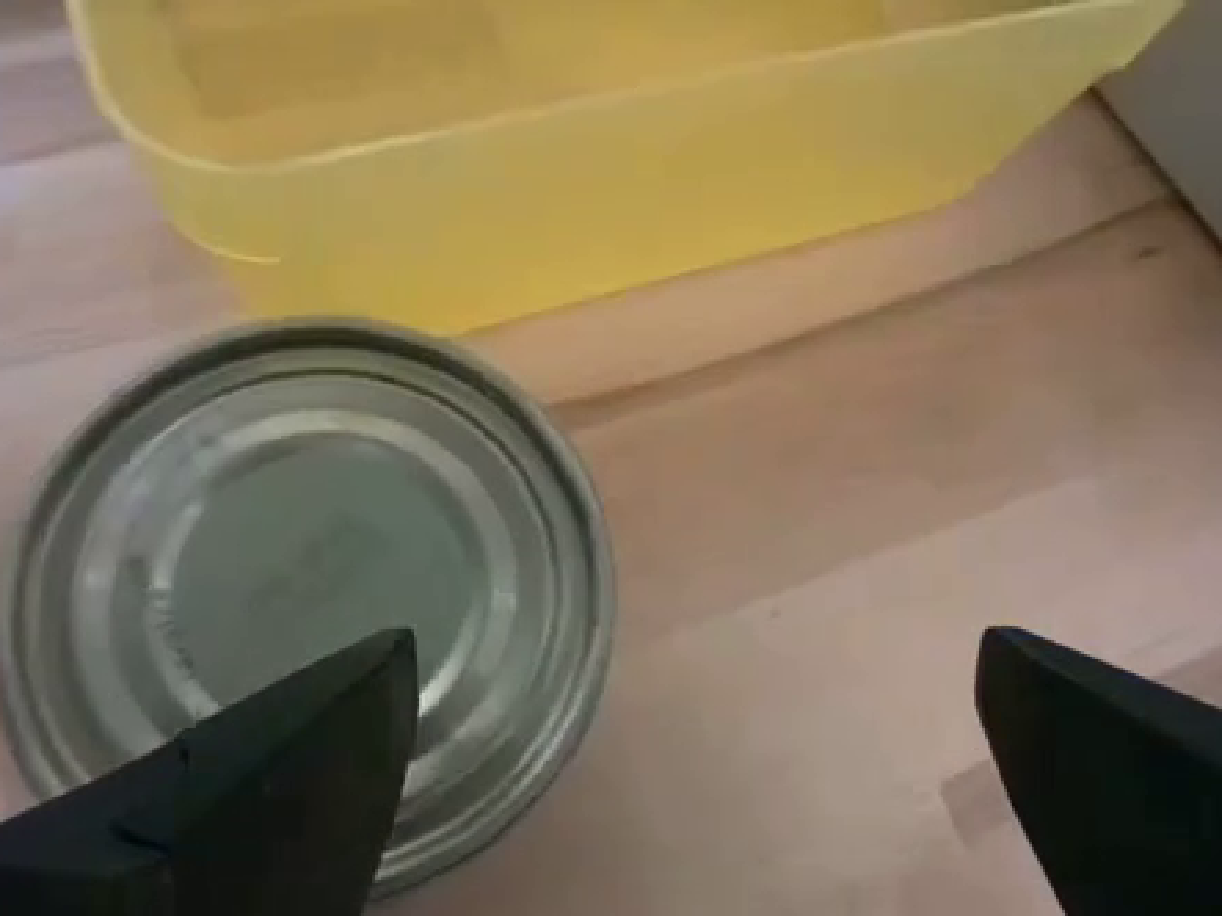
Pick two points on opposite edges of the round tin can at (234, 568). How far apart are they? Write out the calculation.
Physical size ≈ 8.0 cm
Edges: (26, 510), (605, 673)
Size in the image = √((605 − 26)² + (673 − 510)²) = 602 px
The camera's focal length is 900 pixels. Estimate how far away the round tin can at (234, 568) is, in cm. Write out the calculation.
Depth = focal length × physical size ÷ size in the image = 900 × 8.0 ÷ 602 = 12.0 cm
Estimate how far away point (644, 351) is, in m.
0.18
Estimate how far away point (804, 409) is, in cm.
18.8
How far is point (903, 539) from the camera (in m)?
0.18
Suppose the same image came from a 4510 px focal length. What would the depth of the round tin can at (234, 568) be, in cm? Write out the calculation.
Depth = focal length × physical size ÷ size in the image = 4510 × 8.0 ÷ 602 = 59.9 cm
